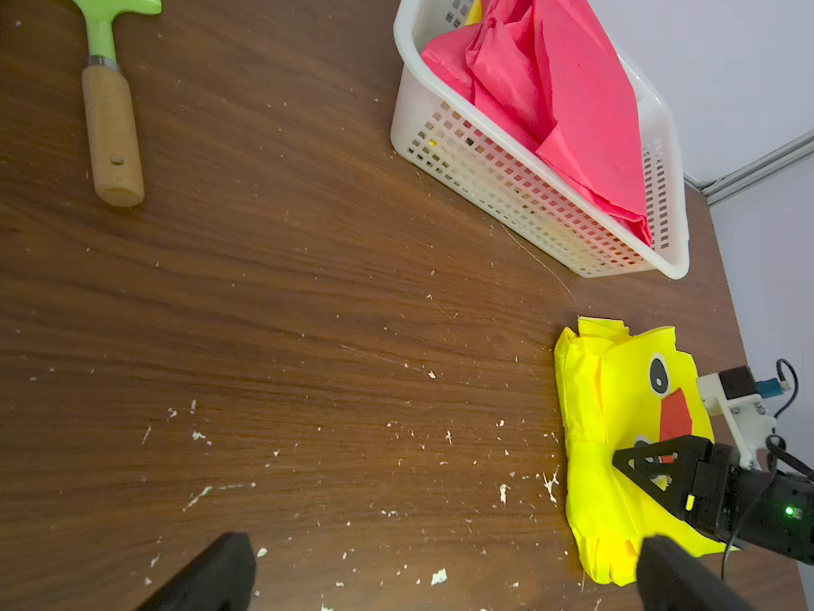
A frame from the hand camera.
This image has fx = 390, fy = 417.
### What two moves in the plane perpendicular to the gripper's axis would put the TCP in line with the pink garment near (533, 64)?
7.5 centimeters right and 11.9 centimeters up

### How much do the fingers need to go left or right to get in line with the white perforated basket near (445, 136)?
0.2 centimeters left

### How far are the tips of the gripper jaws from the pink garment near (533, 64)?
Approximately 35.9 centimeters

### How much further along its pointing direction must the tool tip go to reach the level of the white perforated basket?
Approximately 29.5 centimeters

